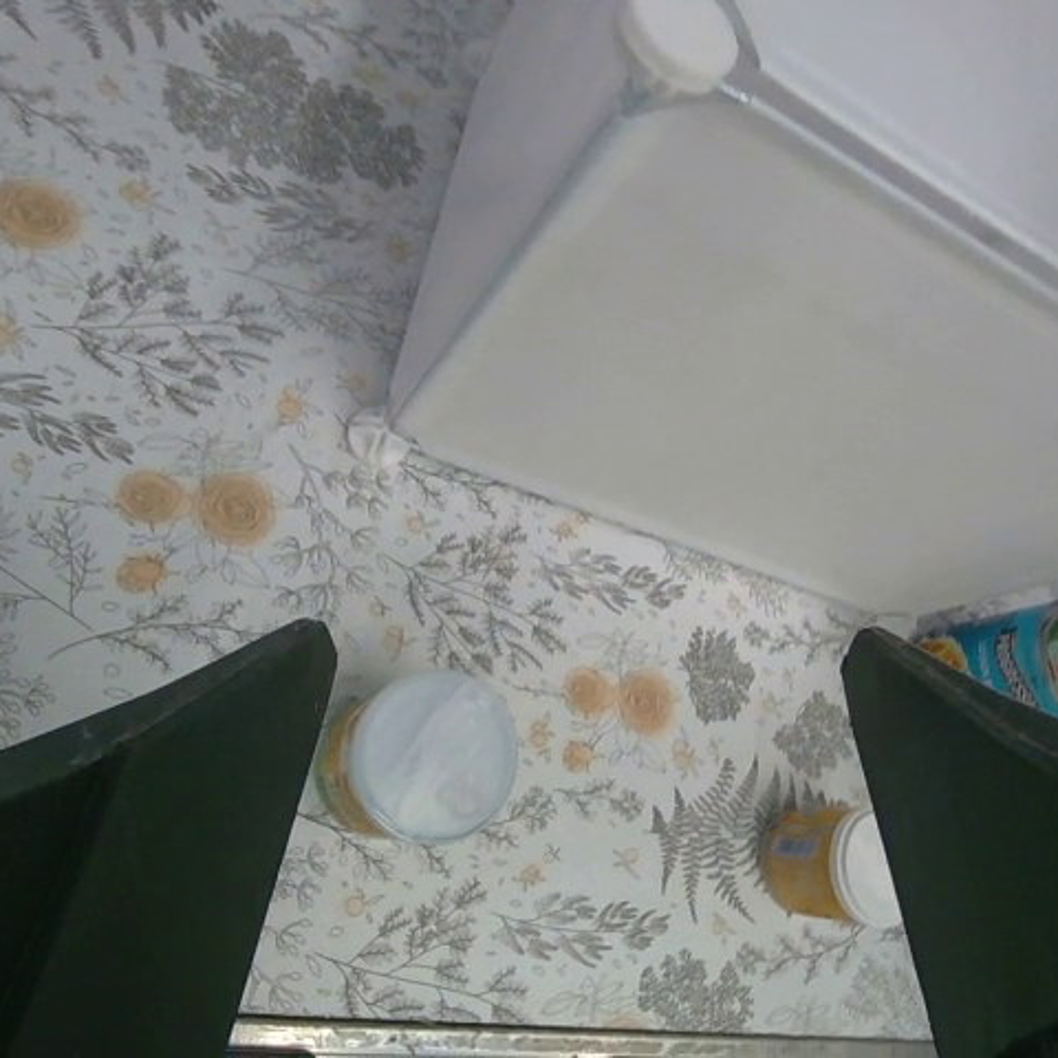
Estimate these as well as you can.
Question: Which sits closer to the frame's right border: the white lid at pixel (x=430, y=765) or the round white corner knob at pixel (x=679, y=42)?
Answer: the round white corner knob

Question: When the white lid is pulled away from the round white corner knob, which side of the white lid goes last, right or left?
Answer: right

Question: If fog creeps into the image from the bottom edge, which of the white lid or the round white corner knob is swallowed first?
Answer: the white lid

